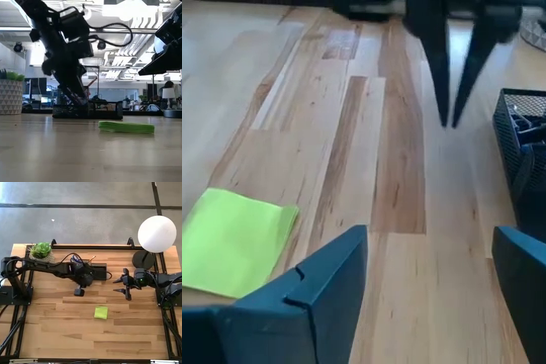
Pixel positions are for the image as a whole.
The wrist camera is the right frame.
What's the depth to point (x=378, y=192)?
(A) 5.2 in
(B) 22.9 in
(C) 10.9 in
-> C
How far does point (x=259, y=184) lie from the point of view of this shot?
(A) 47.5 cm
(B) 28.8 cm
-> B
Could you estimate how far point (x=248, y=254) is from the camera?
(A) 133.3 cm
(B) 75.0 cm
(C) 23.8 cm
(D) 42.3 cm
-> C
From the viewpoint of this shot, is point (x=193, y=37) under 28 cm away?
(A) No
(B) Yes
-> A
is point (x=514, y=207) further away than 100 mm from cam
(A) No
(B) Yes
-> B
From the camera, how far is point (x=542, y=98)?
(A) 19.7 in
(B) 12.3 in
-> B
